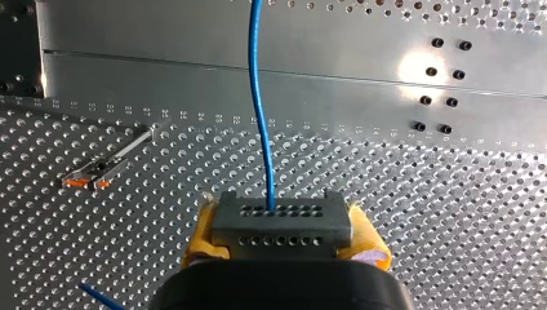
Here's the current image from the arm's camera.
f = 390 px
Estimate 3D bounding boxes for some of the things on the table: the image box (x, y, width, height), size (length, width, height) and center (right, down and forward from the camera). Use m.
metal clamp: [57, 123, 108, 68]; [0.039, 0.018, 0.156]; [-0.142, -0.003, 0.365] m

